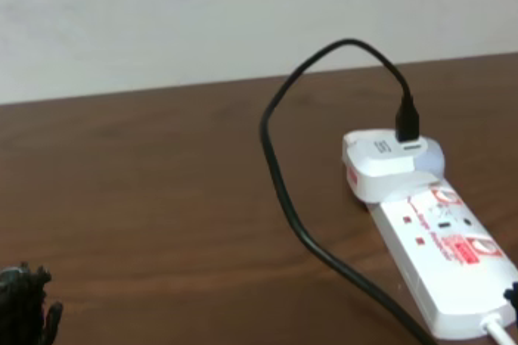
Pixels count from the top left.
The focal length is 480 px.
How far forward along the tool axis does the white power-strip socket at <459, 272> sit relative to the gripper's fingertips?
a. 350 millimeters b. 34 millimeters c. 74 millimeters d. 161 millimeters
d. 161 millimeters
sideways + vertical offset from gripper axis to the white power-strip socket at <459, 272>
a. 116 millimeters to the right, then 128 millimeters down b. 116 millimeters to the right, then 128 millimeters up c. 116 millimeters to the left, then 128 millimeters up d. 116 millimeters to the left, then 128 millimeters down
a. 116 millimeters to the right, then 128 millimeters down
